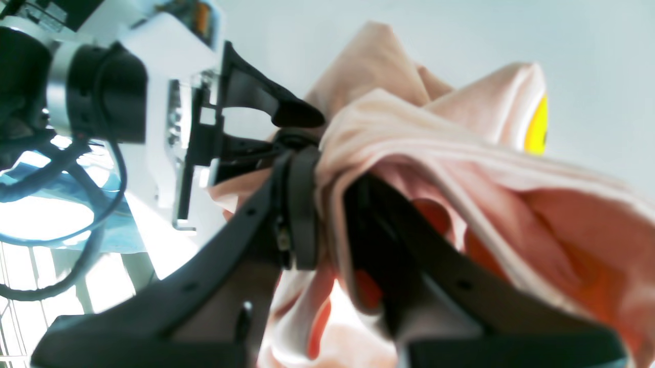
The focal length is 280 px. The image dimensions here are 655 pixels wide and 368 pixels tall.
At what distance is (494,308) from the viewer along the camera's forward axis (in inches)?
2.05

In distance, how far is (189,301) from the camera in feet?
0.180

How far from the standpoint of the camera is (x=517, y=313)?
0.167 ft

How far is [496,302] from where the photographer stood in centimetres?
5.3

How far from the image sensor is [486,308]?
0.052 metres

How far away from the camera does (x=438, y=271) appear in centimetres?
6.1

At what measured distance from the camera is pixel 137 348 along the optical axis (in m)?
0.042

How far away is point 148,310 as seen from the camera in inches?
2.06

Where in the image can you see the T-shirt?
[410,128]

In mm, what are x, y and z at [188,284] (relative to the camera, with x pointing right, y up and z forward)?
(-30, -21, 59)
